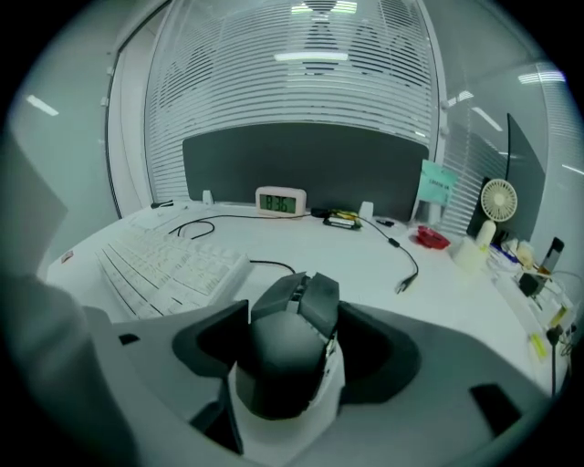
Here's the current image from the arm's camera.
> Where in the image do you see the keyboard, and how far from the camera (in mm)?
<170, 264>, 137mm
